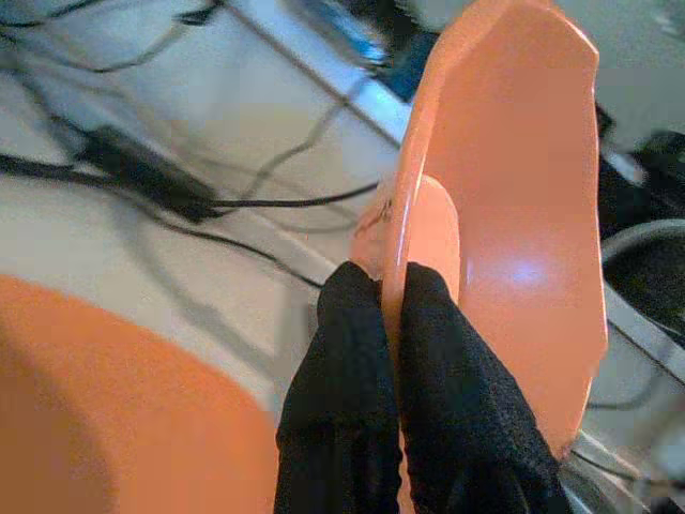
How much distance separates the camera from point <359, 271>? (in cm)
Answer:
9.0cm.
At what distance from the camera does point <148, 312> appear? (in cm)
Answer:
30.3cm.
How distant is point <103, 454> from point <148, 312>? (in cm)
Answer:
12.4cm.
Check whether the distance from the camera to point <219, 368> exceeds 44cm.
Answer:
No.
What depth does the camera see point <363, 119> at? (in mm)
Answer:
467mm.
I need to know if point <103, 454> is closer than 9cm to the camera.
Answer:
No.
